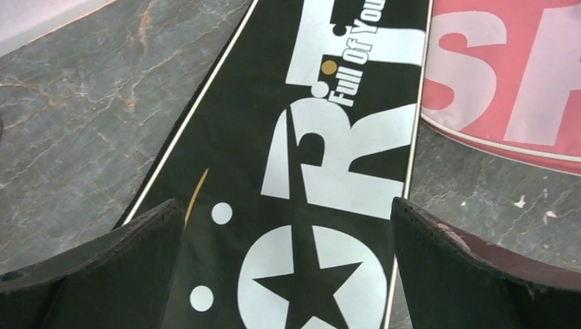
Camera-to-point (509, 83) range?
about 9.4in
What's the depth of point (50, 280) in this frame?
about 2.8in
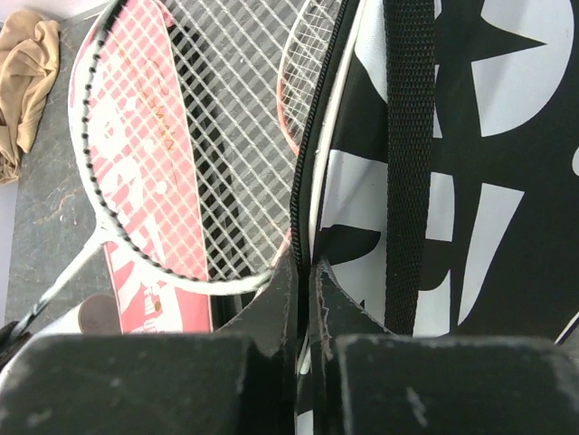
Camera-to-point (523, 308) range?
about 8.1in
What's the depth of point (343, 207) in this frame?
about 5.6in
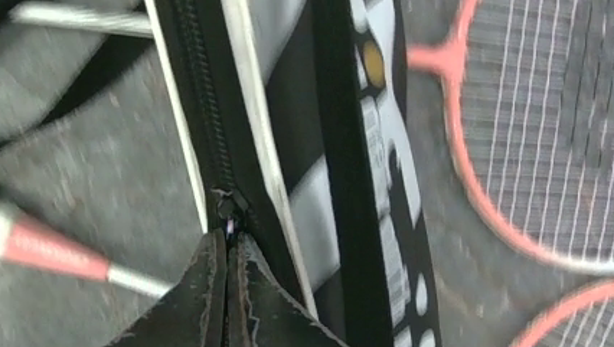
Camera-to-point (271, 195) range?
about 5.6in
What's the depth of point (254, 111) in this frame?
about 5.4in
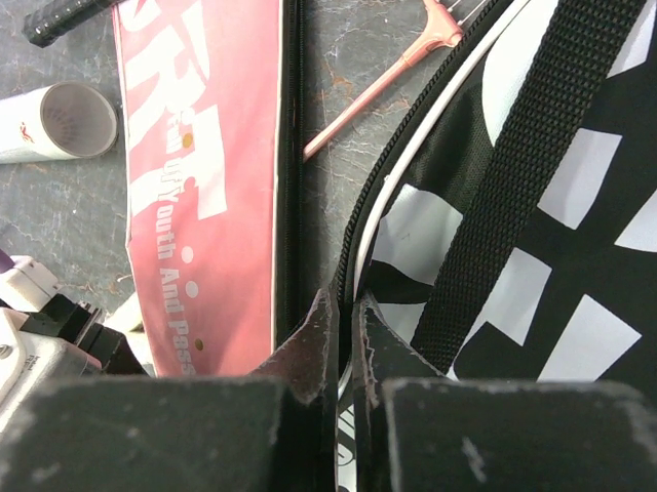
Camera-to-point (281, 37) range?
about 11.3in
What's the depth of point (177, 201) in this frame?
about 13.0in
